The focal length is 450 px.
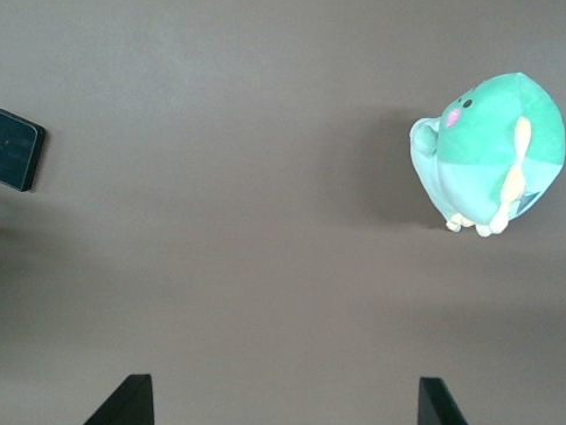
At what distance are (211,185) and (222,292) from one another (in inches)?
5.32

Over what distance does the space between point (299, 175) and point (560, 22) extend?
33.8 centimetres

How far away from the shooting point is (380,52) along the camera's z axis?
51.4 cm

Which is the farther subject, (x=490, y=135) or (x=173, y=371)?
(x=173, y=371)

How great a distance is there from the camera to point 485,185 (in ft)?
1.16

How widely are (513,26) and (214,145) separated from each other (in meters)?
0.37

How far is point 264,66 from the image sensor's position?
0.54 m

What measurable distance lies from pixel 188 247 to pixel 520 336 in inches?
16.81

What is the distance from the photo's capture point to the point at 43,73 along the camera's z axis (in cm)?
57.8

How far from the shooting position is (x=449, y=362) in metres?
0.55

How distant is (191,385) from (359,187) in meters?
0.34

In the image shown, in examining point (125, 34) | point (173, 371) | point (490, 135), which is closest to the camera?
point (490, 135)

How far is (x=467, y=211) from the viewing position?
1.264 feet

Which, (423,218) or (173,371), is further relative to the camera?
(173,371)

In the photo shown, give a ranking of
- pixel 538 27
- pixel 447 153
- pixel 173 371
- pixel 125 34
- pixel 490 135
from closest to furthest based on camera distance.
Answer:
1. pixel 490 135
2. pixel 447 153
3. pixel 538 27
4. pixel 125 34
5. pixel 173 371

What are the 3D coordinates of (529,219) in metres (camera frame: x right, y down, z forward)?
(0.291, 0.008, 0.512)

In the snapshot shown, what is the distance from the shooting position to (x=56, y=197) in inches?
23.51

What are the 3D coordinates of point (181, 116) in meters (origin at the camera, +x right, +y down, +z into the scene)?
(-0.121, -0.115, 0.559)

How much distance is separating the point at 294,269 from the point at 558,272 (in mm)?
319

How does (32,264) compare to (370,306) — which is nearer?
(370,306)

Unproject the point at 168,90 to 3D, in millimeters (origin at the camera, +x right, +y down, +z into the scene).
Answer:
(-135, -145, 557)

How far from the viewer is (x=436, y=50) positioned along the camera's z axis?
1.653 ft

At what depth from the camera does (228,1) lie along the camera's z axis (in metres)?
0.53
